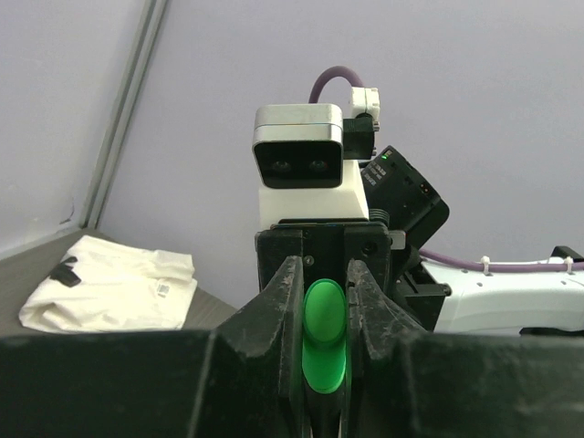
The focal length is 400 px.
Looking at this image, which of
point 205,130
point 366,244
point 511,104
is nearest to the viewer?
point 366,244

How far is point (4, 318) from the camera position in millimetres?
599

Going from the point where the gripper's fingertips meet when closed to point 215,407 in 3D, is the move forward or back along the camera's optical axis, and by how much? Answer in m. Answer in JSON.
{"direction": "back", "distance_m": 0.108}

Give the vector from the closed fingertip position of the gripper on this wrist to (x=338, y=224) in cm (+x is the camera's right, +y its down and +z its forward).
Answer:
(1.2, -1.6, 4.9)

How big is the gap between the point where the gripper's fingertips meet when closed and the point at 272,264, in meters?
0.05

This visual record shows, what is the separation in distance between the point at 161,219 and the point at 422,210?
2.316ft

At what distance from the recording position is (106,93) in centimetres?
76.0

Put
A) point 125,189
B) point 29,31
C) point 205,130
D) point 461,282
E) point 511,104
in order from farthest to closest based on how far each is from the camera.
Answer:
point 125,189
point 205,130
point 511,104
point 29,31
point 461,282

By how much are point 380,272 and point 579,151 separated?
640 millimetres

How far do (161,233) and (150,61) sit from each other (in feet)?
1.14

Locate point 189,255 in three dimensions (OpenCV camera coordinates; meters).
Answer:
(-0.201, 0.071, 0.801)

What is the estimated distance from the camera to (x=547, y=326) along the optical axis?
344 mm

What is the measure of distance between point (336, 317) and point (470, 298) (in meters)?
0.24

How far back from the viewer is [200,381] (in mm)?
36

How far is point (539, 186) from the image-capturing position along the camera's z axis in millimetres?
653

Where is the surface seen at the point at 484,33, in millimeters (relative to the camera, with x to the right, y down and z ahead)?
(316, -306, 618)

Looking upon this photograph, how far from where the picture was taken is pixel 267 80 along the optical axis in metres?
0.73

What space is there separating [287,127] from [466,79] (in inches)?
23.03

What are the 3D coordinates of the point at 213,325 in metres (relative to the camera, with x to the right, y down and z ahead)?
(-0.148, 0.202, 0.763)

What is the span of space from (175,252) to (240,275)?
0.15 metres

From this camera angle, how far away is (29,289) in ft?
2.17

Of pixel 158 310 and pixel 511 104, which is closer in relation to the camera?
pixel 511 104

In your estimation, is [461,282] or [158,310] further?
[158,310]

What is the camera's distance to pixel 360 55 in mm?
679

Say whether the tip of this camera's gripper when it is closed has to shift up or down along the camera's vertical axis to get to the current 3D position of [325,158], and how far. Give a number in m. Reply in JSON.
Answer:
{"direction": "up", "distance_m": 0.047}

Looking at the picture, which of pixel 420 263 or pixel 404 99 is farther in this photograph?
pixel 404 99

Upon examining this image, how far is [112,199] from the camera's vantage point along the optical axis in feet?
2.92
